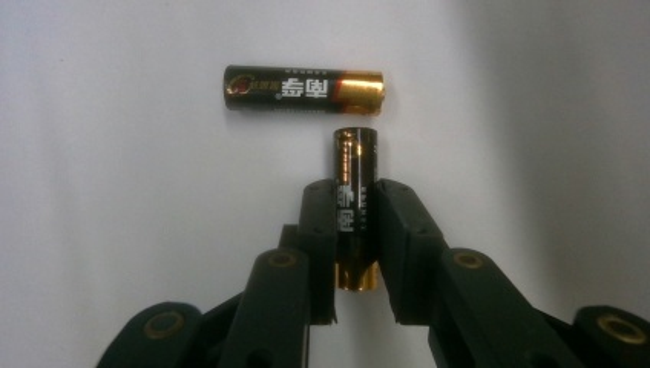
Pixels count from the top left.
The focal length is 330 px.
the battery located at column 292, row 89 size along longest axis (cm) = 5
